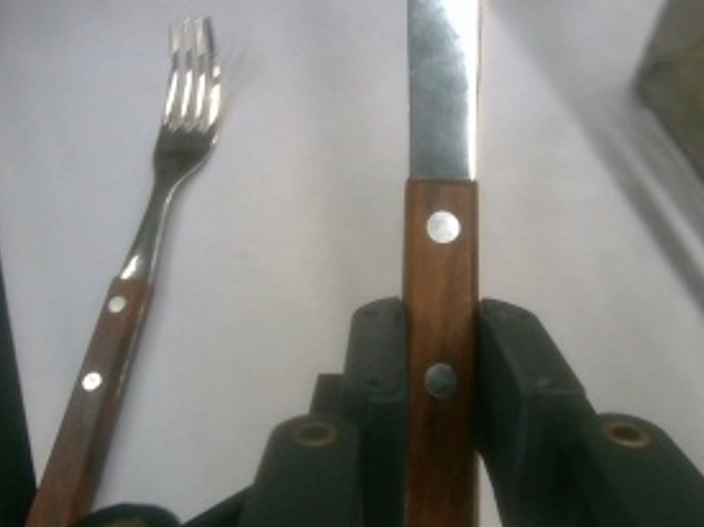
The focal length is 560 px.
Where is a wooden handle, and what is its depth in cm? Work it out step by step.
Position in the image: (80, 448)
Edge pixels: (62, 425), (108, 441)
Size in the image = sqrt((108 - 62)^2 + (441 - 425)^2) = 49 px
Real size ≈ 1.5 cm
Distance = focal length * real size / size in the image = 560 * 1.5 / 49 = 17.1 cm
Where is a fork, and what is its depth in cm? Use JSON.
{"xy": [185, 134], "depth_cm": 21.6}
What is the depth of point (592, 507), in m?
0.061
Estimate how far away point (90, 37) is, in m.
0.240
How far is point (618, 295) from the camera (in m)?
0.181
